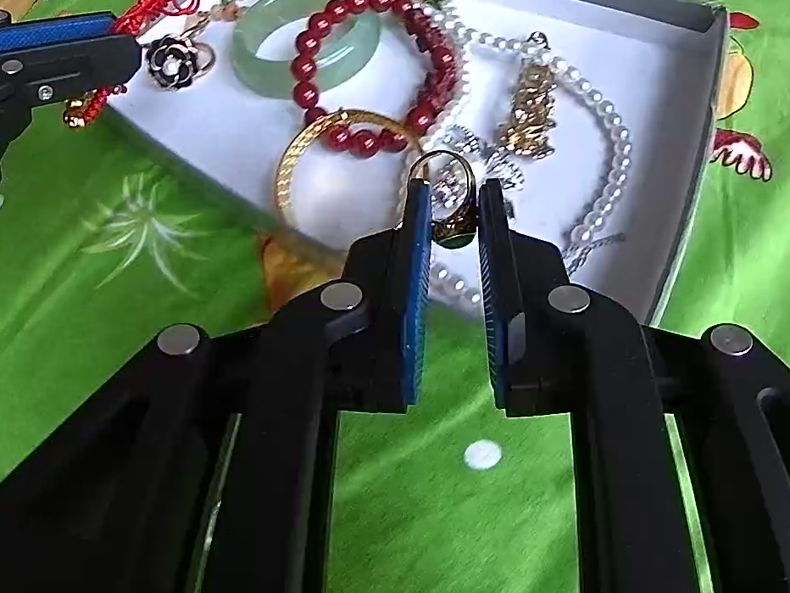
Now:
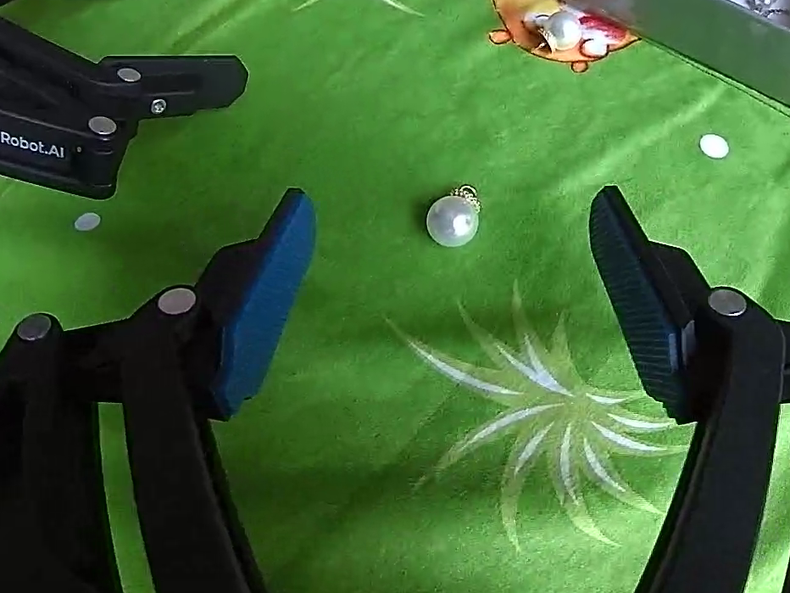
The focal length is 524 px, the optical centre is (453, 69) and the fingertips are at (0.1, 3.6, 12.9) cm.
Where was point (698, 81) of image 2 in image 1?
[475, 372]
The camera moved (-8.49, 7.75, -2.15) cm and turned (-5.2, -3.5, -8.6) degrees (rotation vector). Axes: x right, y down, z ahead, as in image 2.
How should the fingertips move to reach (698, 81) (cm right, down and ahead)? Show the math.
Same point in image 1: (475, 372)
Lens distortion: too large to triangulate
Depth by eye ≈ 17.3 cm
Right of the camera ≈ 8.8 cm
Down from the camera ≈ 0.4 cm
From the fingertips = (right, down, depth) - fingertips = (8.8, 0.4, 17.3) - (0.1, 3.6, 12.9) = (8.7, -3.2, 4.4) cm
Between the fingers? no
